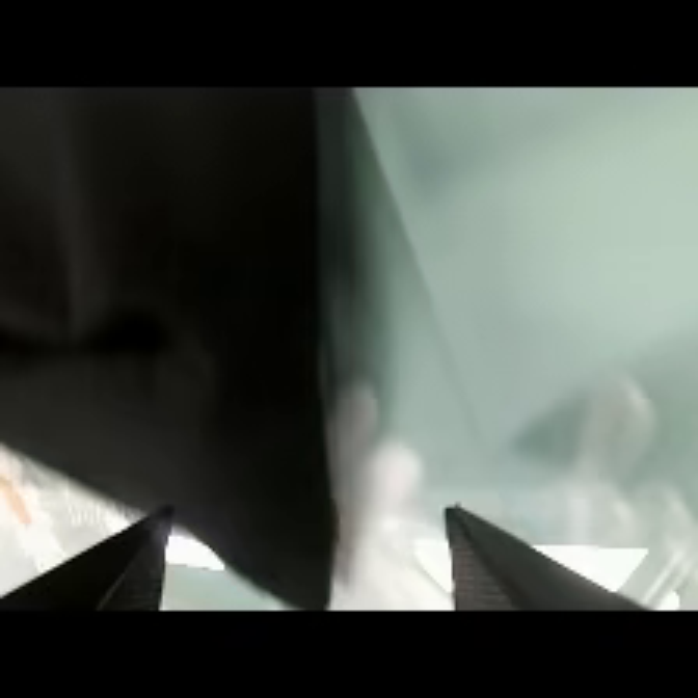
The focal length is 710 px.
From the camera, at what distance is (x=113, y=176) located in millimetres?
217

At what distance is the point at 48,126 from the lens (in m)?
0.221

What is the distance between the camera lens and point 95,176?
221 millimetres

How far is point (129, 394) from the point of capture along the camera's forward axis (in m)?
0.268

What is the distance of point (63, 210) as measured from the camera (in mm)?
235

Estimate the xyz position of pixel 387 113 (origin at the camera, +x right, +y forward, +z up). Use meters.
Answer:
(0.020, 0.164, 0.063)

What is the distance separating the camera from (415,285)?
18.4 centimetres

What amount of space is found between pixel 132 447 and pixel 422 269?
0.153m

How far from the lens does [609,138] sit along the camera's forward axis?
139 mm

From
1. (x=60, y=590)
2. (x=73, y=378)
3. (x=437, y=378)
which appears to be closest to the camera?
(x=60, y=590)

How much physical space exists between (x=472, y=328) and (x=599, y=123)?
0.189 feet

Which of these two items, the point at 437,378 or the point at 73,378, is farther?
the point at 73,378

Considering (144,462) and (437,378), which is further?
(144,462)

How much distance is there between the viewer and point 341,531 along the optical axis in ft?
0.848

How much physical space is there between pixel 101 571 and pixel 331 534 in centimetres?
12.6

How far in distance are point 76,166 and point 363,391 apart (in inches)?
4.46

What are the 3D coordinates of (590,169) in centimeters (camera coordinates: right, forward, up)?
(5.8, 14.4, 4.4)

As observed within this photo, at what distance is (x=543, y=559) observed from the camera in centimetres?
15.7

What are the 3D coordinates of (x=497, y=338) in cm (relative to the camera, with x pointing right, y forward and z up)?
(4.8, 17.8, 1.2)

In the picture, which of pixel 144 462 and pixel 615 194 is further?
pixel 144 462

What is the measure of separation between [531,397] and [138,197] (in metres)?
0.129

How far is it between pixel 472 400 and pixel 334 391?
1.84 inches

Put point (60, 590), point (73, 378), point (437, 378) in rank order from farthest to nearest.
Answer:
point (73, 378) → point (437, 378) → point (60, 590)
